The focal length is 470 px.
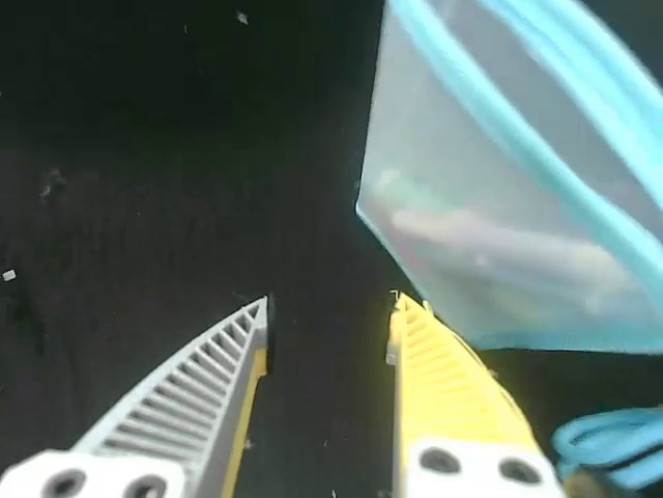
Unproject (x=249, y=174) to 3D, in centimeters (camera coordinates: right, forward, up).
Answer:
(-5.0, 32.8, 4.7)

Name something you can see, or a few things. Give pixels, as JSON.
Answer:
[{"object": "pouch wall", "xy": [487, 244]}]

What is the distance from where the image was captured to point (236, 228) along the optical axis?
1.036 feet

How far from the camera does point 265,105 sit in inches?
13.59

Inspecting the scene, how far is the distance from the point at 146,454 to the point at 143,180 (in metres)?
0.272

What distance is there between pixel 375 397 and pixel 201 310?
121 millimetres

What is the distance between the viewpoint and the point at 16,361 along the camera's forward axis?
11.18 inches

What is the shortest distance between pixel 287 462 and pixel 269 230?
142 millimetres

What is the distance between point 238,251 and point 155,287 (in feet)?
0.186

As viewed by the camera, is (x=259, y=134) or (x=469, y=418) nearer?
(x=469, y=418)

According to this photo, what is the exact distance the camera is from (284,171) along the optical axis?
0.330m

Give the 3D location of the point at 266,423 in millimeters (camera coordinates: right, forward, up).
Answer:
(-32, 281, -107)

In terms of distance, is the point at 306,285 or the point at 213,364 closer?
the point at 213,364

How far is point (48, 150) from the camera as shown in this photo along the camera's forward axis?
12.81 inches

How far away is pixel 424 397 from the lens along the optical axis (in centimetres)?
9.4

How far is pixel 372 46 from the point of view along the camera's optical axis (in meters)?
0.366

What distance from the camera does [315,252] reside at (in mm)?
314
